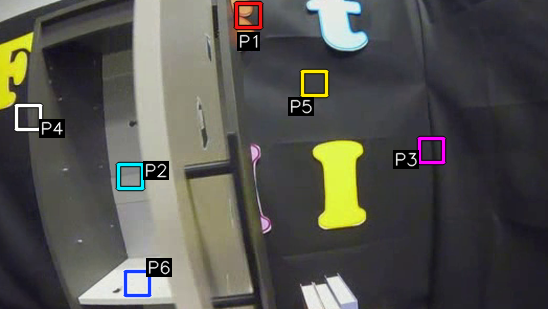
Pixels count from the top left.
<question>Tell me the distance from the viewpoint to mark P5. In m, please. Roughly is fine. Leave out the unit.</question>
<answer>0.98</answer>
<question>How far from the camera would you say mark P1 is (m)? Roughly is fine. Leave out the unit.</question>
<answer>0.97</answer>
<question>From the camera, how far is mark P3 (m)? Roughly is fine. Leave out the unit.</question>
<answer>1.00</answer>
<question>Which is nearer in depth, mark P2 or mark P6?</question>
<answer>mark P6</answer>
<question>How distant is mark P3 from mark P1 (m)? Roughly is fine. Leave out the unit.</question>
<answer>0.74</answer>
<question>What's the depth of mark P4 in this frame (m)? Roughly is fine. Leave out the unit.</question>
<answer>0.51</answer>
